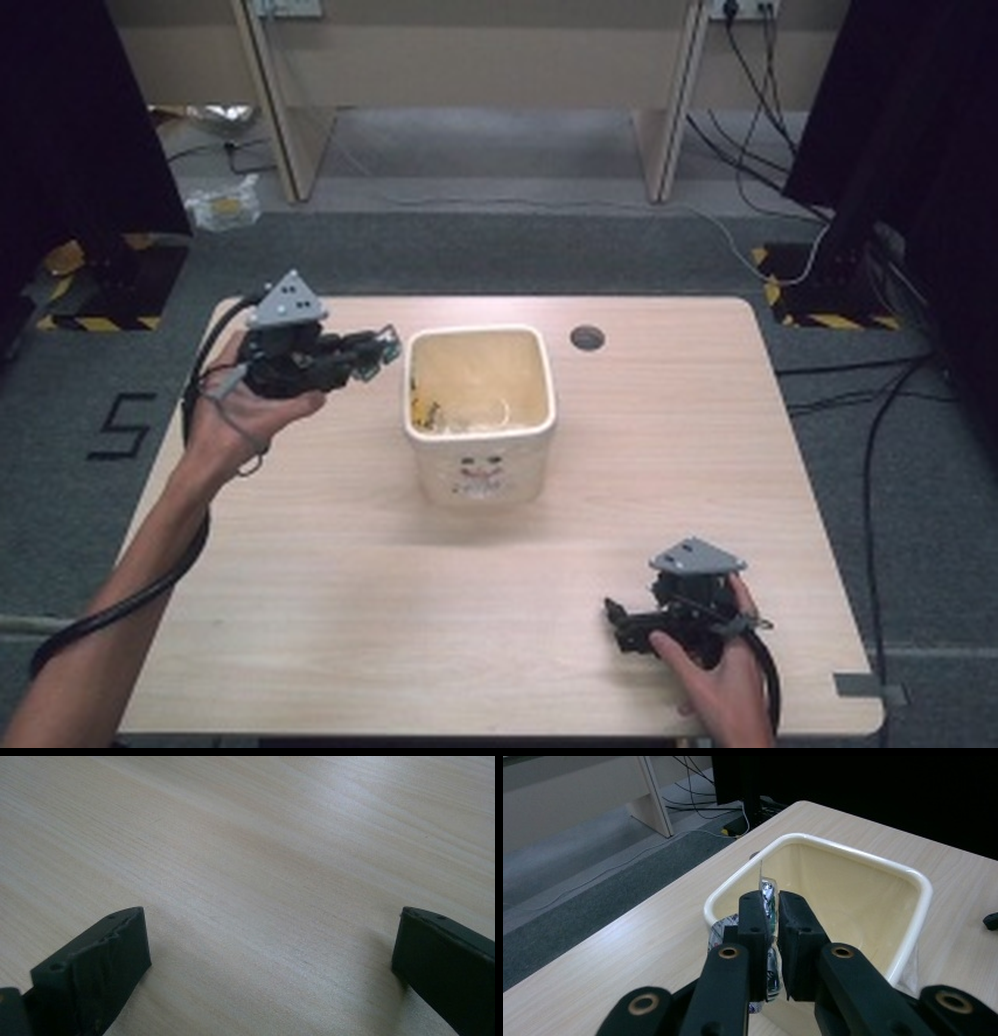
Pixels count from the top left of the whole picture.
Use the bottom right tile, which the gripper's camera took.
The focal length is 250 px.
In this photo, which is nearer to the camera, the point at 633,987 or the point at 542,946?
the point at 633,987

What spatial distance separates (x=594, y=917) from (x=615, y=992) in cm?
113.2

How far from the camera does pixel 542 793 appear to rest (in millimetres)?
1161

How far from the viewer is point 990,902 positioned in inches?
15.09

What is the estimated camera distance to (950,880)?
419mm

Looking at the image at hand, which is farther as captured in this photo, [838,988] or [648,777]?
[648,777]

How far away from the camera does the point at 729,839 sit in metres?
1.663

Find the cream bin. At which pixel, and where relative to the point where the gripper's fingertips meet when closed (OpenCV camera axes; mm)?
(920,888), offset (136, -14, 102)

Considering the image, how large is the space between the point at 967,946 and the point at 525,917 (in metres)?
1.753

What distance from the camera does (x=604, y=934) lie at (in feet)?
1.281

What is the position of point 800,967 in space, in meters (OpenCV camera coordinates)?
(0.016, 0.023, 0.081)

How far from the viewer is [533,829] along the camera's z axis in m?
1.202

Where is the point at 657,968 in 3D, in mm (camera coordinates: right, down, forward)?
(-126, 99, 343)

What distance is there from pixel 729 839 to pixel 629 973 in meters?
1.405

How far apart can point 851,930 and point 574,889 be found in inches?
62.41

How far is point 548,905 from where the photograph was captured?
135.7 centimetres

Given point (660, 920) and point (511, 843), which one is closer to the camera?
point (660, 920)

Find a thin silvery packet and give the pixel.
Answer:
(768,896)

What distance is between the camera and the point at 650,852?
5.323 ft
